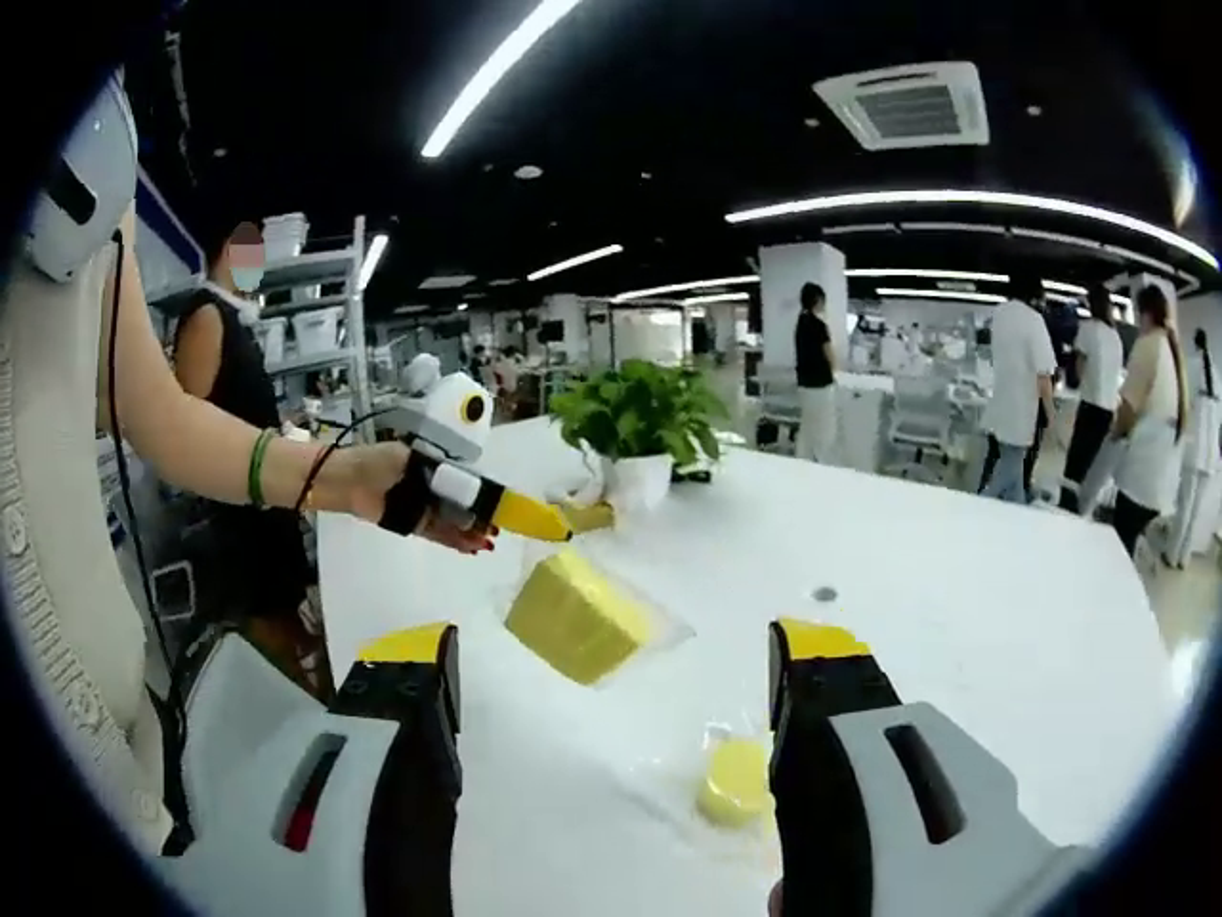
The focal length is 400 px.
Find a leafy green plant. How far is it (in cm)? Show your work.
Pixel: (642, 409)
Opposite edges: (553, 401), (710, 418)
Size in the image = √((710 - 553)² + (418 - 401)²) = 158 px
Real size ≈ 32.3 cm
Distance from the camera = focal length · real size / size in the image = 400 · 32.3 / 158 = 81.8 cm
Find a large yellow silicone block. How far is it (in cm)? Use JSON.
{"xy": [569, 612], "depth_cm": 23.5}
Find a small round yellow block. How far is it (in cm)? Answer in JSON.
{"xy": [722, 784], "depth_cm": 22.9}
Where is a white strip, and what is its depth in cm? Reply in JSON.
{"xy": [434, 144], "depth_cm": 184.5}
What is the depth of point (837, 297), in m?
4.694
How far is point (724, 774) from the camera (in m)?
0.238
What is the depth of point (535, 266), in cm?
539.1
